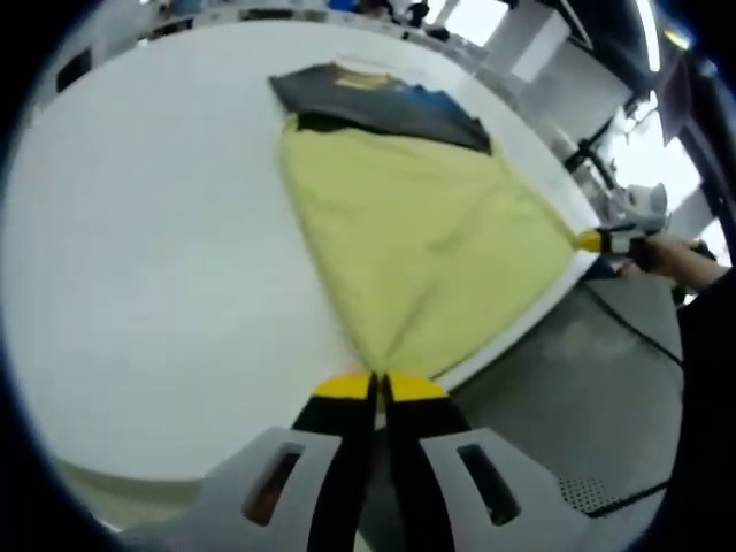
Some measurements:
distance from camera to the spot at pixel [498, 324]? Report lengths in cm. Approximately 18.8 centimeters.
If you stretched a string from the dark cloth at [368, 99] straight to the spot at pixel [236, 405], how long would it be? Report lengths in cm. Approximately 35.5 centimeters.
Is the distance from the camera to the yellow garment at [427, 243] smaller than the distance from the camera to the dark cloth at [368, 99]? Yes.
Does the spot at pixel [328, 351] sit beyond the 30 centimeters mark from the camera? No.
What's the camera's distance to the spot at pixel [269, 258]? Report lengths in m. Somewhere near 0.144 meters.
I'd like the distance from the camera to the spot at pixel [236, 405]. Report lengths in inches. I'd say 4.0 inches.
